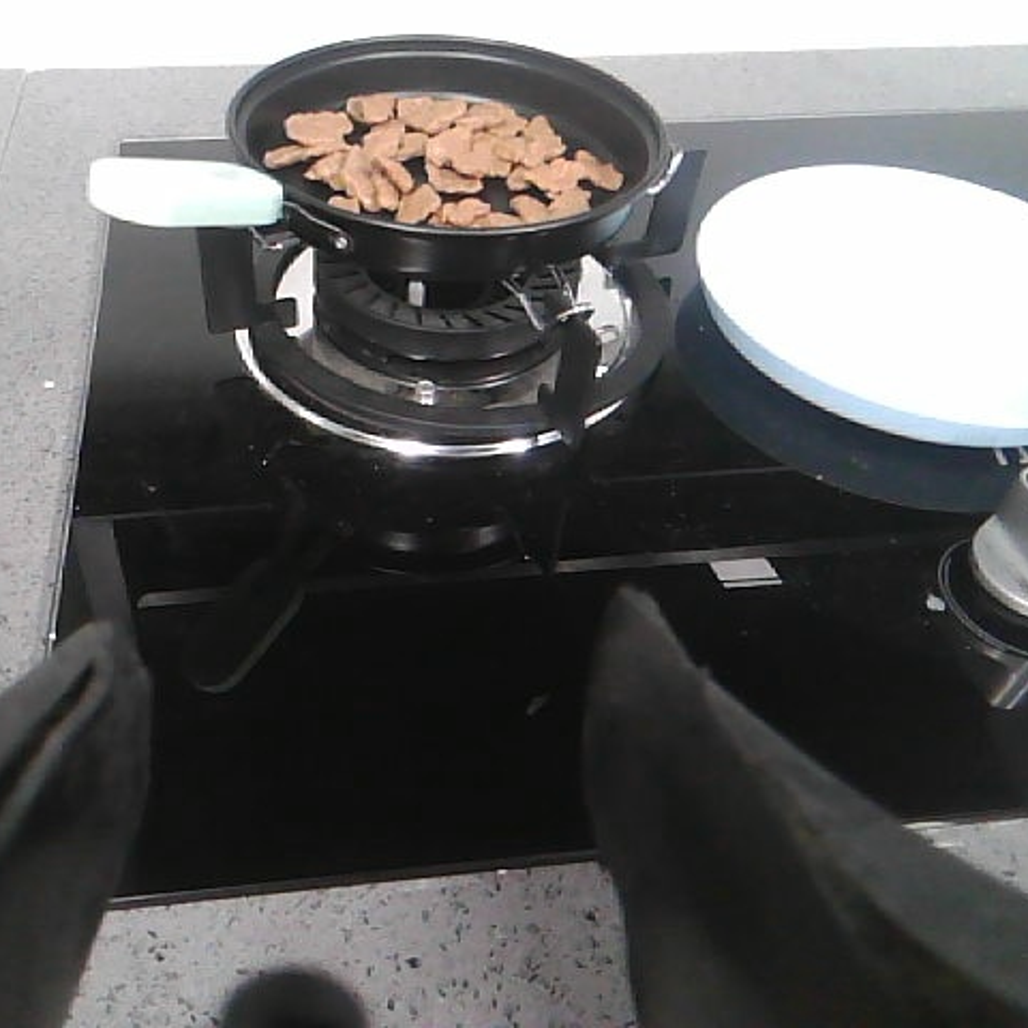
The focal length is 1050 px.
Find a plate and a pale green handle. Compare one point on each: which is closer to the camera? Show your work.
Plate: pixel (898, 294), depth: about 47.4 cm
Pale green handle: pixel (146, 191), depth: about 29.3 cm
Depths: 29.3 < 47.4
Answer: pale green handle
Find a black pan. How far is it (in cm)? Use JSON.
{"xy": [598, 116], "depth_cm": 43.3}
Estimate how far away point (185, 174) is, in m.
0.304
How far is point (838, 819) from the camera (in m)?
0.079
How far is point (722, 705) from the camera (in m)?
0.094
